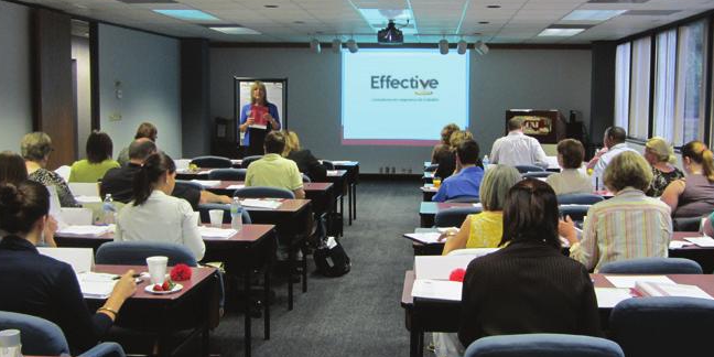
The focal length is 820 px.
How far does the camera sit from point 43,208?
2955 millimetres

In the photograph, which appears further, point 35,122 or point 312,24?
point 312,24

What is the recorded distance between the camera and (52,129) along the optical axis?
10.3 meters

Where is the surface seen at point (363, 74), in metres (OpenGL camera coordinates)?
(0.12, 2.08, -16.44)

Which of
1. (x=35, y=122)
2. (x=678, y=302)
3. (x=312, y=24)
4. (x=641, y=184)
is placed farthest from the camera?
(x=312, y=24)

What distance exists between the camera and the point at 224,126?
53.7 ft

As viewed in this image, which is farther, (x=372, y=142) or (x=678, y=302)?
(x=372, y=142)

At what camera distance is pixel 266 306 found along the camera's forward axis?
5.40 m

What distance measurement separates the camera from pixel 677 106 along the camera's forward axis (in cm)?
1202

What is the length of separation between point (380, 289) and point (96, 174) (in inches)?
102

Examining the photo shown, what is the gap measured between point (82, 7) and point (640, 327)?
29.6 ft

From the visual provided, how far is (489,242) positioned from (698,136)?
808cm

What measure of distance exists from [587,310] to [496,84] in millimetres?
14169

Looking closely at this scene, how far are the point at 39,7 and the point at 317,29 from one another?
4827mm

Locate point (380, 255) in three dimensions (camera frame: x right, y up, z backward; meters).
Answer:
(0.25, -0.81, -8.60)

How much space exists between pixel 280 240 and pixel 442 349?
10.1ft

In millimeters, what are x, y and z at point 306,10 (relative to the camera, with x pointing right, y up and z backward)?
(-653, 2186, -10693)

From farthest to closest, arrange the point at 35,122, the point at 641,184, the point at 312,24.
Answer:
the point at 312,24 → the point at 35,122 → the point at 641,184

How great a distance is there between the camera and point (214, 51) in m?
16.8

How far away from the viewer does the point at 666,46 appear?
12.8 meters

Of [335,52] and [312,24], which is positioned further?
[335,52]

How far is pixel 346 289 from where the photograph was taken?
23.1 feet

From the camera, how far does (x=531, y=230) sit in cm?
283
